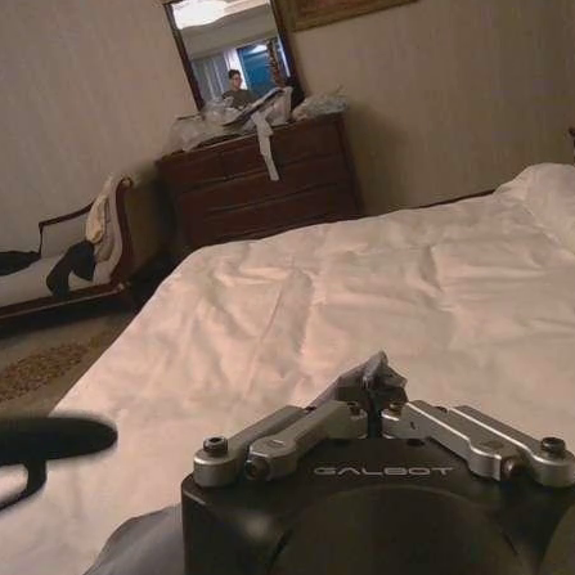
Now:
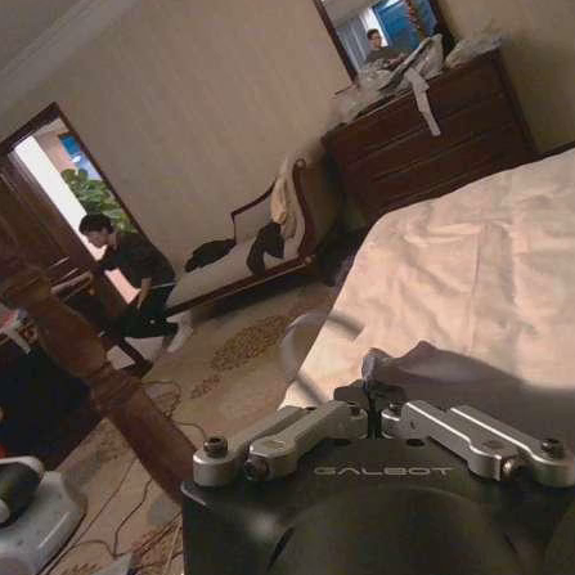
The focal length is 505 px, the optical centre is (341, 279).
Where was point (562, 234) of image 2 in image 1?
[359, 290]
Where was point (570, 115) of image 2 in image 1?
[397, 184]
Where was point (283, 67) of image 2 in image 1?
[126, 80]
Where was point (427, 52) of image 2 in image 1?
[275, 100]
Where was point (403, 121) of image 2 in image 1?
[243, 161]
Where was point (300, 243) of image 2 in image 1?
[114, 268]
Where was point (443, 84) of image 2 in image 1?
[287, 133]
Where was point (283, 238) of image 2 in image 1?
[96, 260]
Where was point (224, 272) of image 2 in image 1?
[17, 288]
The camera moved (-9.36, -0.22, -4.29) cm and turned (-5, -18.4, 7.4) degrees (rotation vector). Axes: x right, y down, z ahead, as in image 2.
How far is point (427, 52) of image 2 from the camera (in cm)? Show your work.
Same point in image 1: (275, 100)
Lens distortion: small
Without the rotation = (275, 100) rotated by (5, 18.4, -7.4) degrees = (412, 48)
Shift in x = 412 - 427 = -15 px
Pixels from centre = 412 - 341 = 71 px
Depth = (focal length · move right - pixels from centre · move ahead) / shift = (505 · (-9.36) - 71 · (-4.29)) / (-15) = (-4726.8 - (-304.59)) / (-15) = -4422.21 / (-15) = 294.8 cm
